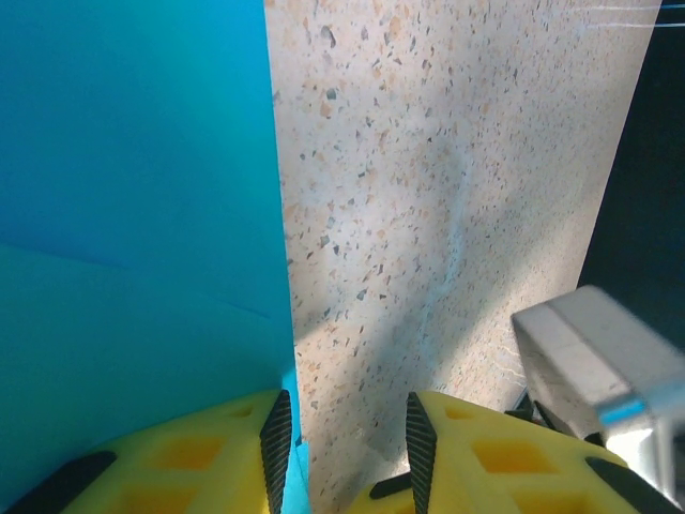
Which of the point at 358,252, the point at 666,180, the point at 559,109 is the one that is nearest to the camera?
the point at 358,252

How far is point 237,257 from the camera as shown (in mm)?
75

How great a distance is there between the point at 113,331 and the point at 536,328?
0.301 feet

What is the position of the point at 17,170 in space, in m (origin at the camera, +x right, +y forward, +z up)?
(-0.037, 0.047, 0.010)

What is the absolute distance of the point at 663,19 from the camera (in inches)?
18.66

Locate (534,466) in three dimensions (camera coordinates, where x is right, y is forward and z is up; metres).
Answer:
(0.030, 0.064, -0.033)

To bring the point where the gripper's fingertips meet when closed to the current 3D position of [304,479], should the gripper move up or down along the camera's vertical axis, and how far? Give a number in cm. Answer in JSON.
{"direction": "down", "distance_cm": 3.0}

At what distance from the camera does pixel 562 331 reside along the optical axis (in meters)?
0.099

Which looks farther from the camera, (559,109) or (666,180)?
(666,180)

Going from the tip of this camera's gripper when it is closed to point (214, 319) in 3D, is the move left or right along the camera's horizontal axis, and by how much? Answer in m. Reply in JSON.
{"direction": "left", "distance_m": 0.024}

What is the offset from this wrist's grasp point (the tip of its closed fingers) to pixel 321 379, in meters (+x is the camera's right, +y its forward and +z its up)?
(-0.007, 0.020, 0.001)

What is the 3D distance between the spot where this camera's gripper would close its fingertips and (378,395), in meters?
0.056

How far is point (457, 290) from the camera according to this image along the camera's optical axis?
179 millimetres

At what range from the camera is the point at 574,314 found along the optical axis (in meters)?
0.102

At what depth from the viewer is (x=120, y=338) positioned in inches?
2.43

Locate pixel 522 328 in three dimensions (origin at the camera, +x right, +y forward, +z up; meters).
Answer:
(0.046, 0.105, -0.018)

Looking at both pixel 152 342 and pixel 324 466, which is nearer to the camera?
pixel 152 342

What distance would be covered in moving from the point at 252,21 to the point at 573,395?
9.6 centimetres

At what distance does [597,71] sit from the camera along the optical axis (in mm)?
274

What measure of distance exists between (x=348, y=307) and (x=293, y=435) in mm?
35

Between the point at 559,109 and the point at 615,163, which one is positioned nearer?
the point at 559,109

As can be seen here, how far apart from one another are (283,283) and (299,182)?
0.069 feet

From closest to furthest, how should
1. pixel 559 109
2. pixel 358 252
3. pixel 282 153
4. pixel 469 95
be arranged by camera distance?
pixel 282 153
pixel 358 252
pixel 469 95
pixel 559 109

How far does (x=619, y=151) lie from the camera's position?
531 mm

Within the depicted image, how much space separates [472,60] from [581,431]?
10.8cm

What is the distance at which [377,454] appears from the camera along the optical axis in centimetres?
16.1

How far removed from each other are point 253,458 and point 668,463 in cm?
7.5
